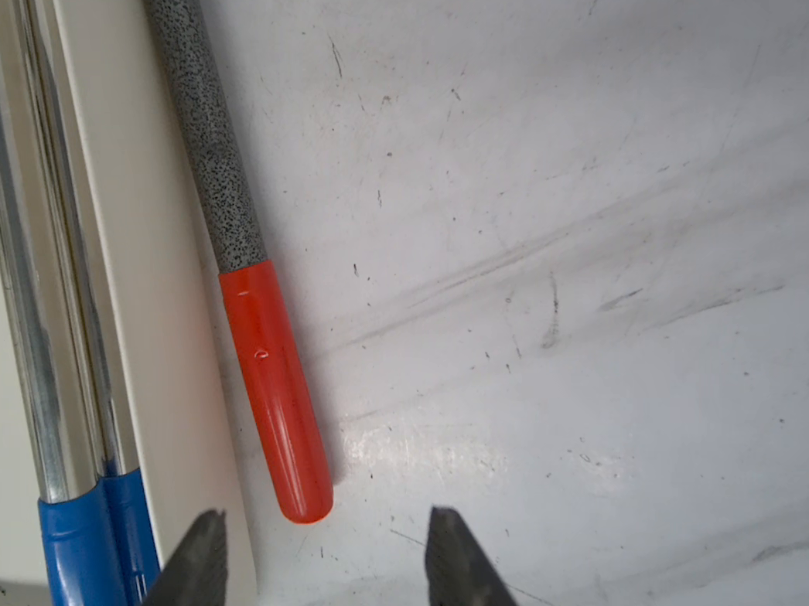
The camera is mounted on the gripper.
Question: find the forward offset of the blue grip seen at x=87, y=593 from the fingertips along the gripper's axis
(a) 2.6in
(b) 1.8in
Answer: (a)

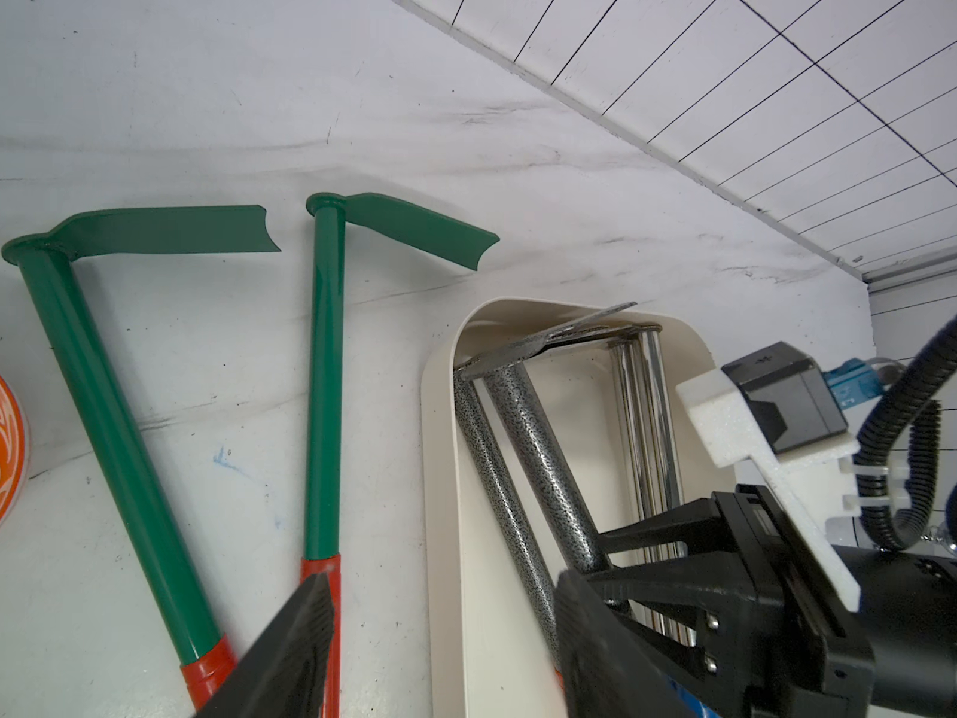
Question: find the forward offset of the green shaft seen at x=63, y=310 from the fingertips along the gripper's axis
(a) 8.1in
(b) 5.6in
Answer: (b)

